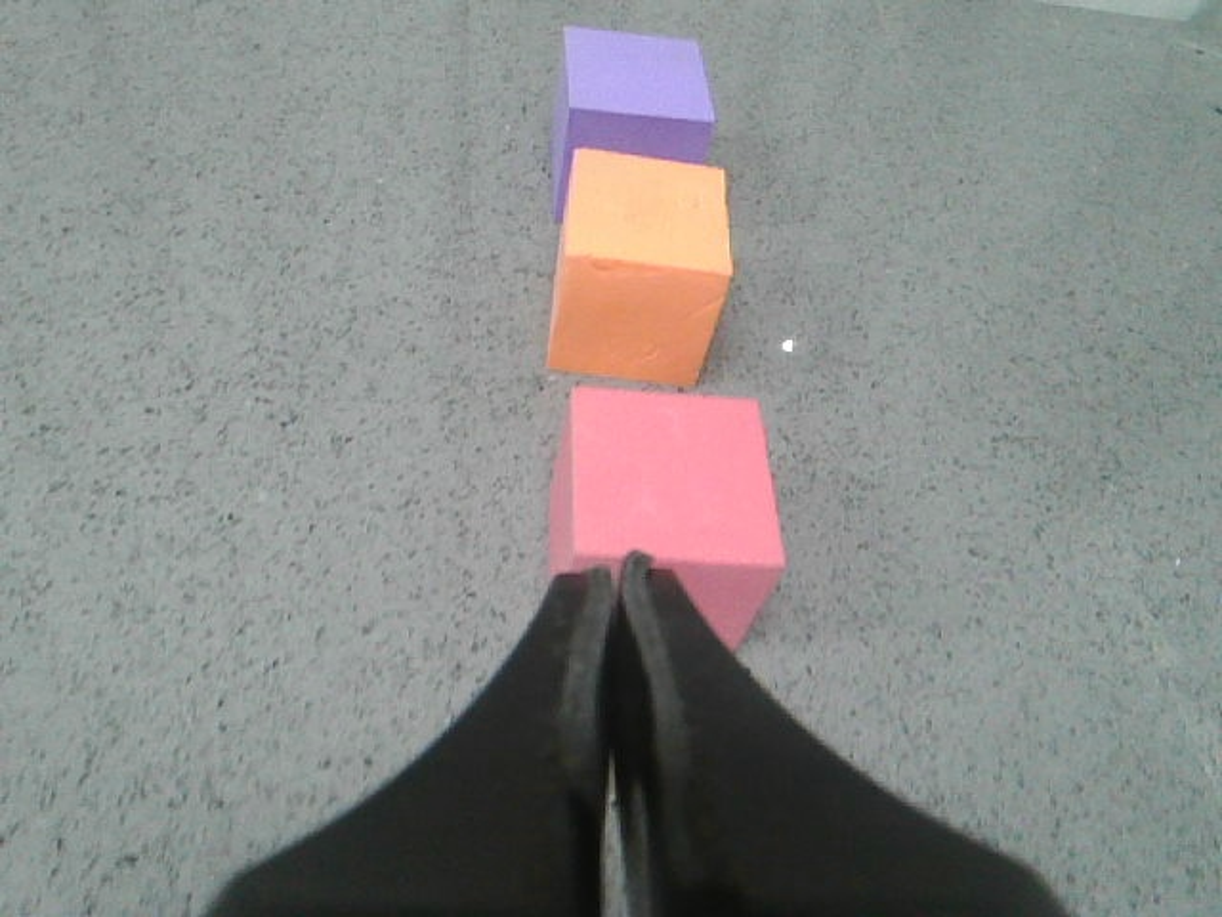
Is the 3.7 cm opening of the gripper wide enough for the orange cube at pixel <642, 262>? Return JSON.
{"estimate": false}
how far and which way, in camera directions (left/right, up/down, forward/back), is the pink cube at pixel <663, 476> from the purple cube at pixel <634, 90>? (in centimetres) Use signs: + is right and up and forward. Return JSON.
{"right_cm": 0.5, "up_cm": -15.3, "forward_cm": -12.1}
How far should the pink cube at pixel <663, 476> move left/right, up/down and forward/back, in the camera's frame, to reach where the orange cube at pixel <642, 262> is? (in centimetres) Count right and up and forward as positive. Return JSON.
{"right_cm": -0.4, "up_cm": 7.0, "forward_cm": 5.3}
